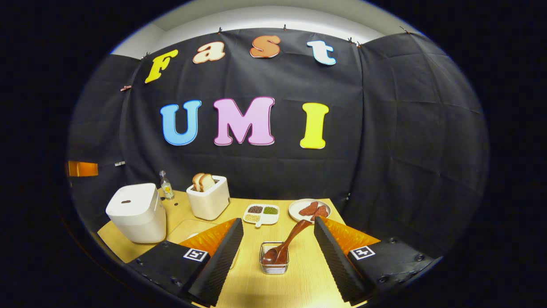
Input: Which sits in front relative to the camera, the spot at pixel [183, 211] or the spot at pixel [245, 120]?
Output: spot at pixel [183, 211]
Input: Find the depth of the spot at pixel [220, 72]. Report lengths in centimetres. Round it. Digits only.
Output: 71
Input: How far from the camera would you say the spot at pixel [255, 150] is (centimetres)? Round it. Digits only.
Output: 81
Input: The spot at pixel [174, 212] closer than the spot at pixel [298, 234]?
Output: nope
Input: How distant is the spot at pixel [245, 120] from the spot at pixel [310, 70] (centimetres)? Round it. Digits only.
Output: 57
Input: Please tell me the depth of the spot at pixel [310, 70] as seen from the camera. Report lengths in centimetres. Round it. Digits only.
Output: 75
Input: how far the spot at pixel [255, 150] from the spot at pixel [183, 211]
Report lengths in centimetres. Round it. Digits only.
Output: 56
